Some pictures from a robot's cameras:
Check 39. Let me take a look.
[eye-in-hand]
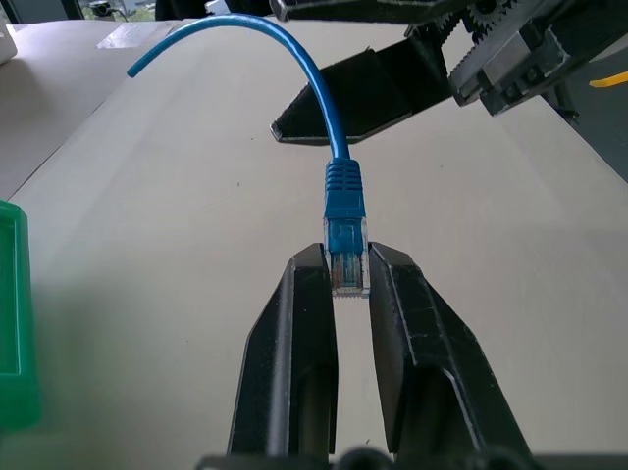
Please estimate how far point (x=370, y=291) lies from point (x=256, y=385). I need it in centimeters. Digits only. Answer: 4.0
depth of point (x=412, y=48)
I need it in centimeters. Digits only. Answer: 14.4
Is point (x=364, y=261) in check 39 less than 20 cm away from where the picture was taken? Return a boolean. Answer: true
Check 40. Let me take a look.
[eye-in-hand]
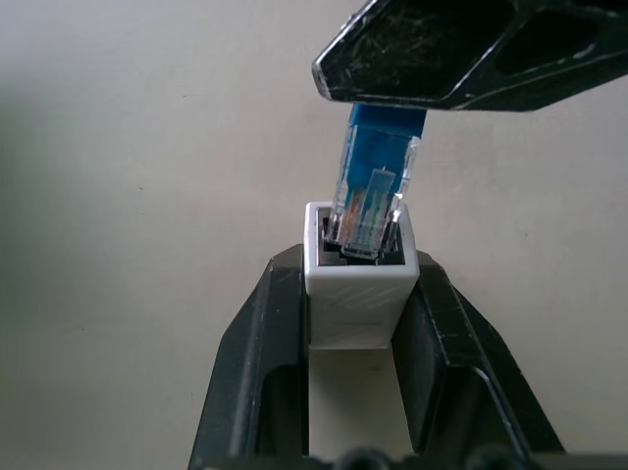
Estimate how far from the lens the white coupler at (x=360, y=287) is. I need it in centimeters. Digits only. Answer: 7.3
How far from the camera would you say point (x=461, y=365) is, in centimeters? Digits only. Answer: 6.0
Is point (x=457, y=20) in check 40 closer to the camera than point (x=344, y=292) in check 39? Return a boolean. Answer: true
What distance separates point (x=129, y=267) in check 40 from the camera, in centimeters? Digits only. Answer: 10.7
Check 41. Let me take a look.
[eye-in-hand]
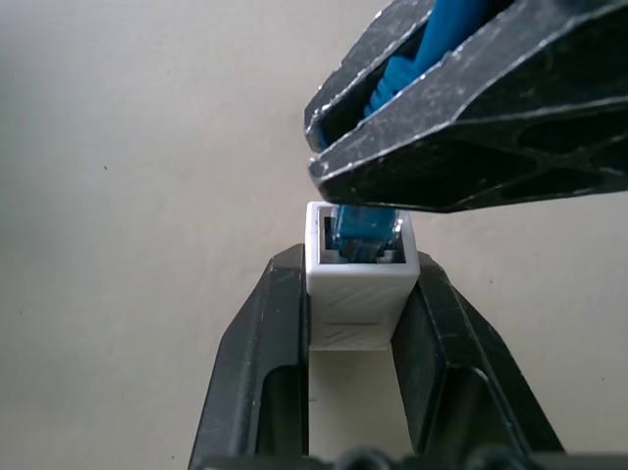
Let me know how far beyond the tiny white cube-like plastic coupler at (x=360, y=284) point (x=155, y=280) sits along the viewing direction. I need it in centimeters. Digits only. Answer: 2.9
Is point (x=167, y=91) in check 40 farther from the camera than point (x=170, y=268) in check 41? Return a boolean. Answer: true
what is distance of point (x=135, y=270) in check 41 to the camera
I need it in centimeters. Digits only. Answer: 10.5
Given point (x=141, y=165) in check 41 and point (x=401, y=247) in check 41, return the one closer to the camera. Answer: point (x=401, y=247) in check 41
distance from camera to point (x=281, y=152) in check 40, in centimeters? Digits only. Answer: 12.4
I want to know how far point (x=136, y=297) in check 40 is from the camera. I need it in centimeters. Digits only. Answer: 10.4
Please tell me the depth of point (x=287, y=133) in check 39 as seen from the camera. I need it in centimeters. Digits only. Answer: 13.6
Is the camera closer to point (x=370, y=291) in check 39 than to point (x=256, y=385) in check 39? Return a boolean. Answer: false
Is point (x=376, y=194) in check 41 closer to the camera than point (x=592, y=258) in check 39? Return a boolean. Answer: true
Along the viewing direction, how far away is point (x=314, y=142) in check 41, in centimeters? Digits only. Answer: 7.6
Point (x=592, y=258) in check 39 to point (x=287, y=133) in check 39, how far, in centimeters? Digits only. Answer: 16.5
